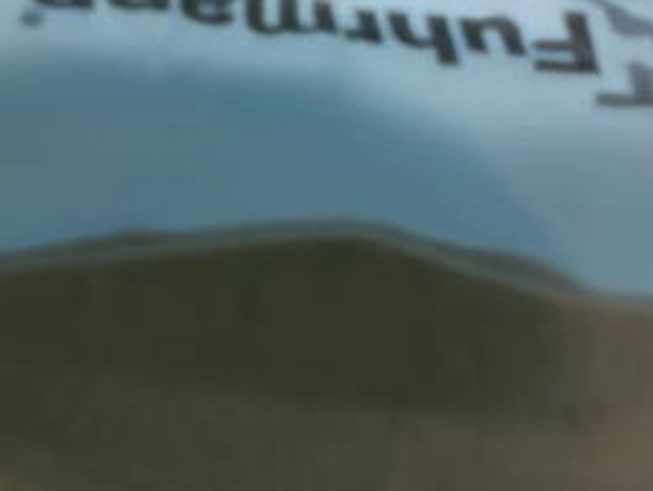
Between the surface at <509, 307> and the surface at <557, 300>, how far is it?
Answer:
My estimate is 0.004 m.
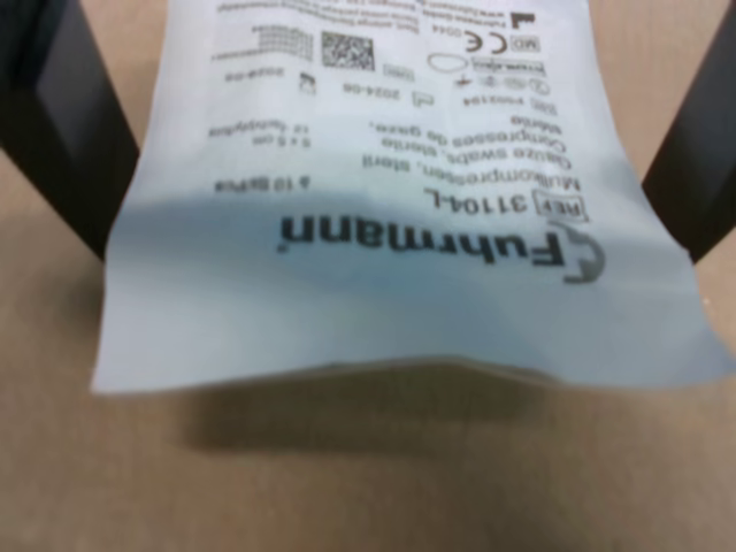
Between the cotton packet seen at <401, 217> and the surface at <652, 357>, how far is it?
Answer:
My estimate is 0.032 m.
